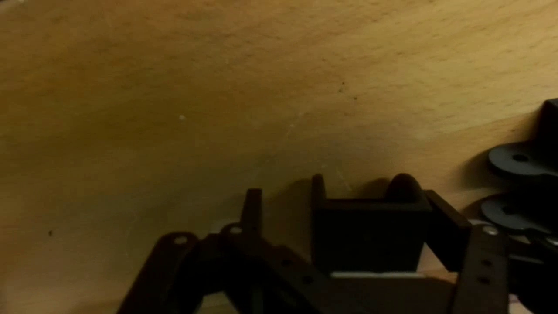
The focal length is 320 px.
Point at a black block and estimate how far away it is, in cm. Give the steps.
Position in the image: (370, 236)
Endpoints: (310, 224), (428, 225)
Size in pixels = √((428 - 310)² + (225 - 224)²) = 118 px
Real size ≈ 5.0 cm
Distance from the camera = focal length × real size / size in pixels = 320 × 5.0 / 118 = 13.6 cm
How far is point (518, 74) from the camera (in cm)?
13.6
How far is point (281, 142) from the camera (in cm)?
16.1
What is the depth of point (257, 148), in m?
0.163
